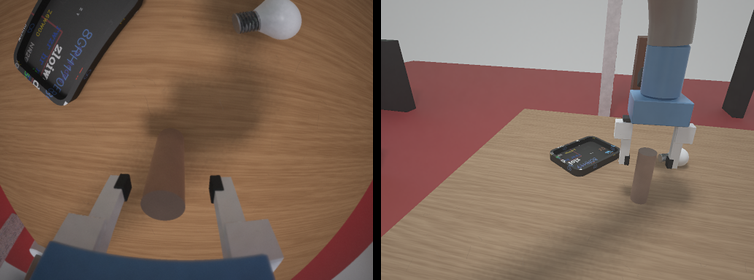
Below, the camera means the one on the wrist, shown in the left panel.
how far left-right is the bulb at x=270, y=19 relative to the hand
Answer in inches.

2.8 to the right

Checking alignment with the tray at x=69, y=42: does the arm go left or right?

left

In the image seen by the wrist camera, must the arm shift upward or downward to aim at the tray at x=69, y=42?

up

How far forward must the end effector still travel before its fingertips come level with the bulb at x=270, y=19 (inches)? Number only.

1.2

